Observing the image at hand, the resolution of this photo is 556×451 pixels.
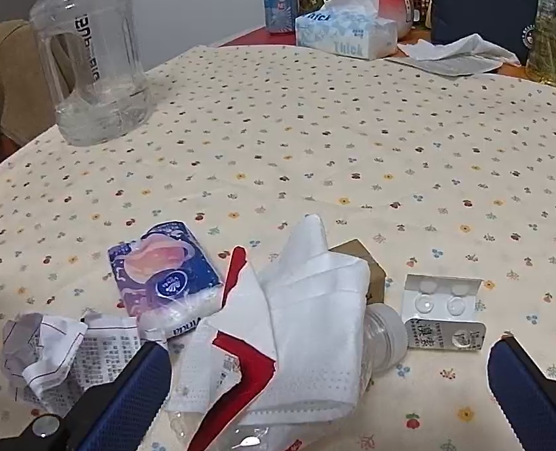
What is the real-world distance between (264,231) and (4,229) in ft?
0.819

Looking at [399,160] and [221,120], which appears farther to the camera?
[221,120]

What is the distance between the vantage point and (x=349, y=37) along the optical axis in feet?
1.731

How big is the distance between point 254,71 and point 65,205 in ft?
1.091

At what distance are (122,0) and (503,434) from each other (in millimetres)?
477

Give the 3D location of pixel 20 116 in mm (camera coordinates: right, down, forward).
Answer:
(-435, -179, 555)

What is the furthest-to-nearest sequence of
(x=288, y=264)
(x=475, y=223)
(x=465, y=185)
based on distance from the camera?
(x=465, y=185) → (x=475, y=223) → (x=288, y=264)

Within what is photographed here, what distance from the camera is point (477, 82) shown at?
17.98 inches

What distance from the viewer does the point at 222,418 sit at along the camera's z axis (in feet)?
0.421

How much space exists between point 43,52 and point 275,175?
0.981ft

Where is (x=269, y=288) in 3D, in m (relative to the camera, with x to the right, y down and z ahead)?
(-0.004, 0.026, 0.166)

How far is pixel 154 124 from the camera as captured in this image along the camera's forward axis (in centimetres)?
42.7

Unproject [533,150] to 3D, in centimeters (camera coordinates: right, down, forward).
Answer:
(24.5, -7.4, 32.8)

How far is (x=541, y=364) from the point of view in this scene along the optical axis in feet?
0.553

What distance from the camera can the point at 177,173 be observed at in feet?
1.117

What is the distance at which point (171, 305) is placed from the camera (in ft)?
0.684

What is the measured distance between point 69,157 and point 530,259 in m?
0.447

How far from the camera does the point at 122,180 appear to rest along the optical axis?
1.130ft

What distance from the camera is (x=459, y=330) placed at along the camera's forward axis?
0.572 feet

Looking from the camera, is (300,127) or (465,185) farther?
(300,127)

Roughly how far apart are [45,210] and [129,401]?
30.2 centimetres

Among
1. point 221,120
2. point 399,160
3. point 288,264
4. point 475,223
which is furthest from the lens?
point 221,120

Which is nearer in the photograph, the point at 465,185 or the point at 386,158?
the point at 465,185
